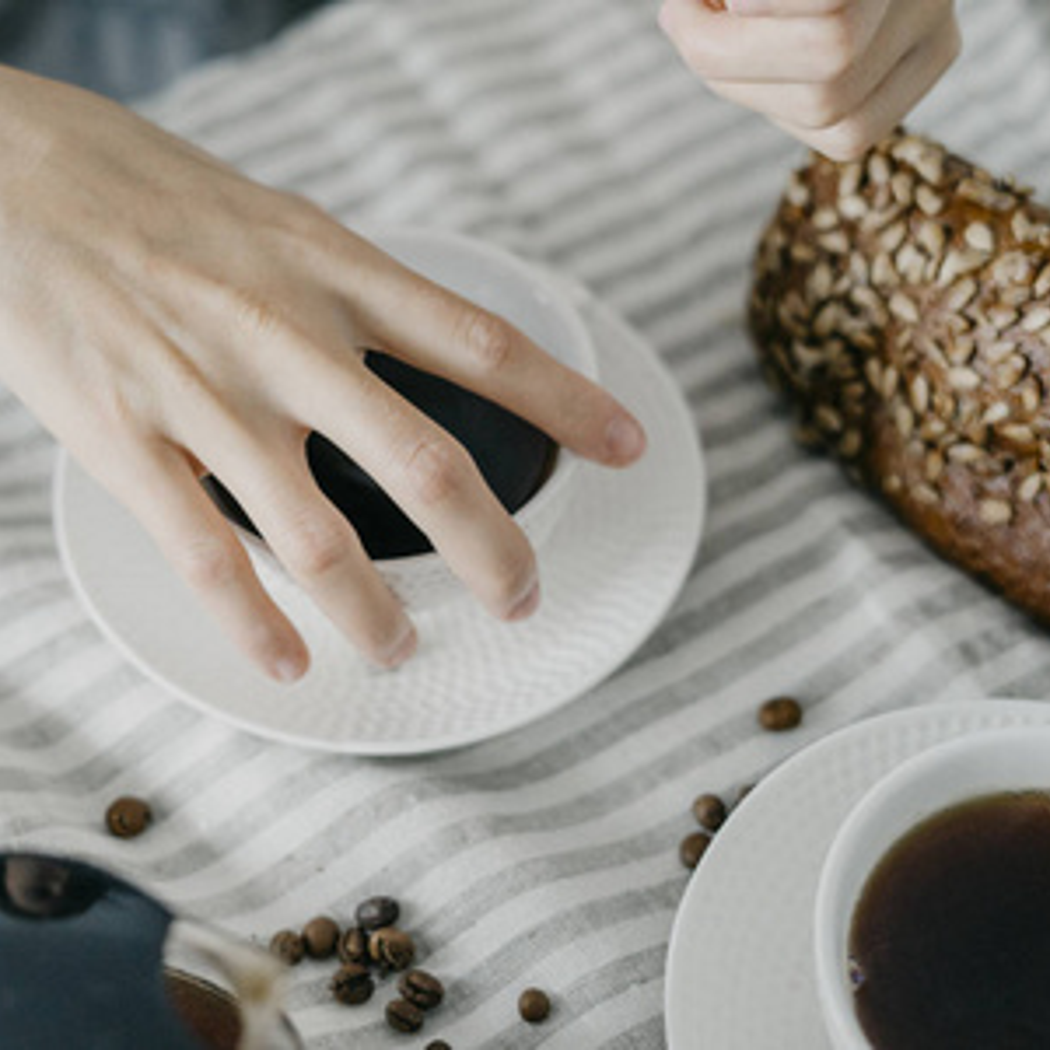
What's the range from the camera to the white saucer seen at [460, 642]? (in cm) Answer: 55.0
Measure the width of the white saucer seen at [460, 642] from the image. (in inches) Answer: 5.4
